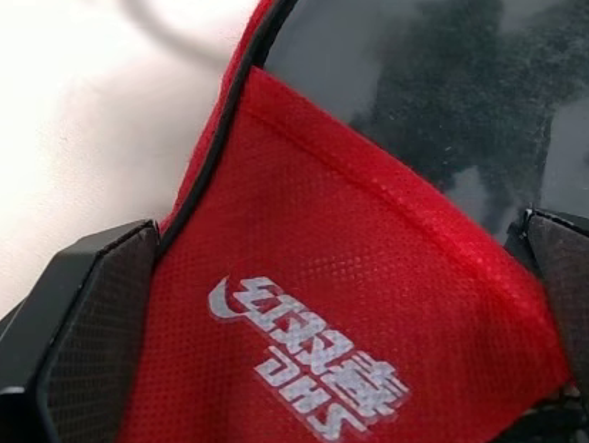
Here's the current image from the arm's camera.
Question: Which is nearest the camera out of the spot at pixel (x=551, y=352) and the spot at pixel (x=555, y=84)?
(1) the spot at pixel (x=555, y=84) (2) the spot at pixel (x=551, y=352)
Answer: 2

Question: Who is nearer to the camera, the spot at pixel (x=363, y=174) or the spot at pixel (x=110, y=399)?
(1) the spot at pixel (x=110, y=399) (2) the spot at pixel (x=363, y=174)
Answer: 1

Question: Let me check the distance from the spot at pixel (x=255, y=329) to the spot at pixel (x=551, y=352).
(1) 2.7 centimeters (2) 4.6 centimeters
Answer: 2

Question: Could you tell me how far apart the spot at pixel (x=110, y=399) and the spot at pixel (x=363, y=174) really are?
(1) 2.8 centimeters (2) 5.6 centimeters (3) 7.9 centimeters (4) 4.0 centimeters
Answer: 2

Question: Depth of the spot at pixel (x=255, y=329) from the viewer?
(1) 9.1 centimeters (2) 19.4 centimeters (3) 4.3 centimeters (4) 41.3 centimeters
Answer: 1

Question: Can you tell how far the spot at pixel (x=559, y=419) is from the camera?
(1) 20.3 centimeters (2) 13.9 centimeters (3) 29.6 centimeters (4) 9.5 centimeters
Answer: 4

Question: Give me the depth of the spot at pixel (x=467, y=353).
(1) 9.0 centimeters (2) 94.4 centimeters (3) 43.1 centimeters (4) 19.7 centimeters
Answer: 1

